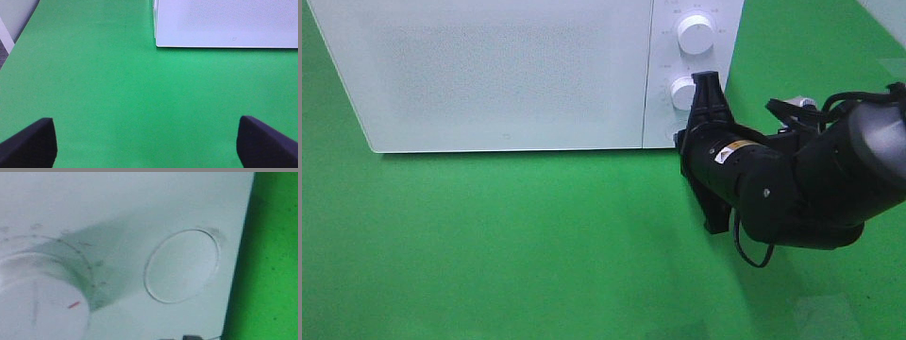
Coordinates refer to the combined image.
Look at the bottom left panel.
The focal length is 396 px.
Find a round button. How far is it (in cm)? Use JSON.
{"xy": [182, 266], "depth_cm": 16.3}
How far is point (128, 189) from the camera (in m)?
0.137
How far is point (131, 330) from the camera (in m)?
0.169
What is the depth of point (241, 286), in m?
0.199
